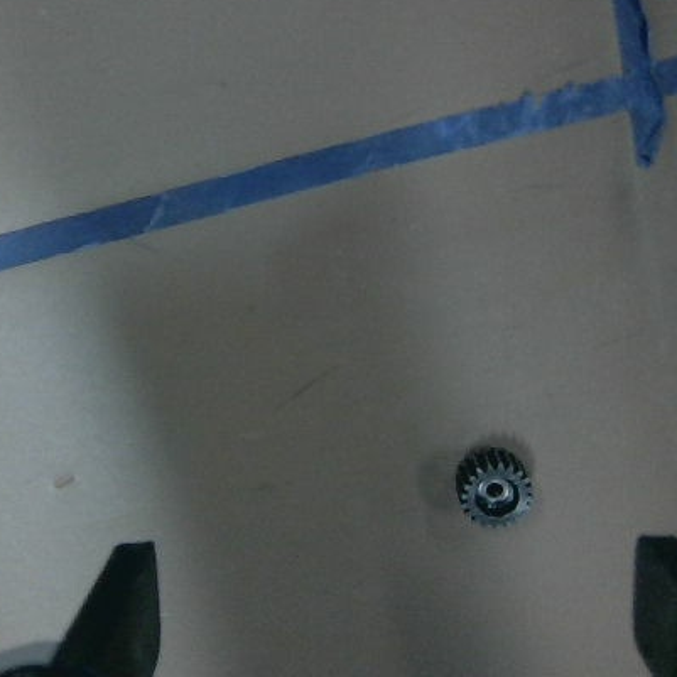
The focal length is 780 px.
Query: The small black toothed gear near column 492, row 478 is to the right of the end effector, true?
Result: Yes
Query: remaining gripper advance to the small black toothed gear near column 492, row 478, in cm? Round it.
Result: 7
